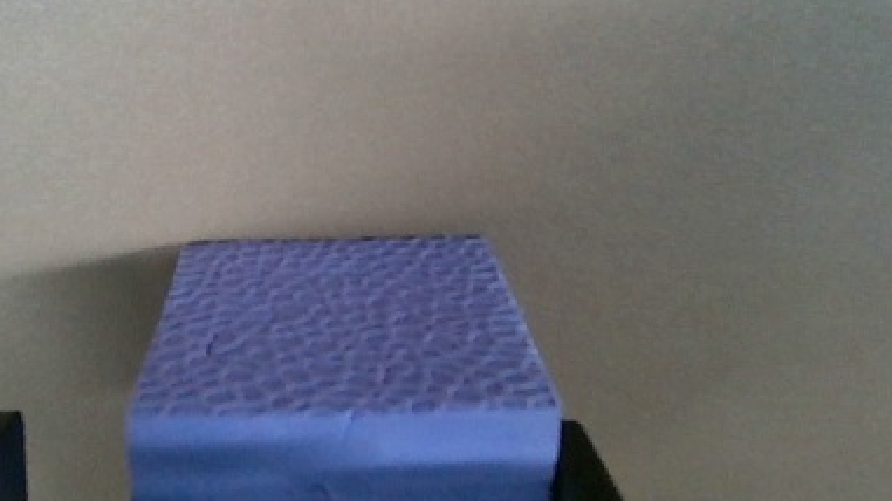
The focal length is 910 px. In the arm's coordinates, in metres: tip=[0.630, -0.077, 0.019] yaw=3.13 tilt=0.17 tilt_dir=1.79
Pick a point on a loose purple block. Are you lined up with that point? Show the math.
Loose purple block: at (342, 481)
Spot straight below the gripper: (280, 470)
Offset right in the image ~ 0.011 m
Offset up in the image ~ 0.021 m
Image right, in the arm's axes = (cos(yaw), sin(yaw)) = (cos(3.13), sin(3.13)) = (-1.000, 0.012)
Image up, in the arm's axes = (-sin(yaw), cos(yaw)) = (-0.012, -1.000)
Move = offset right * image right + offset up * image up = 0.011 * (-1.000, 0.012) + 0.021 * (-0.012, -1.000) = (-0.011, -0.021) m
New position = tip + move = (0.630, -0.077) + (-0.011, -0.021) = (0.619, -0.098) m
Distance to move = sqrt((-0.011)**2 + (-0.021)**2) = 0.024 m
Lined up (within 0.02 m)? 0.024 >= 0.02, so no
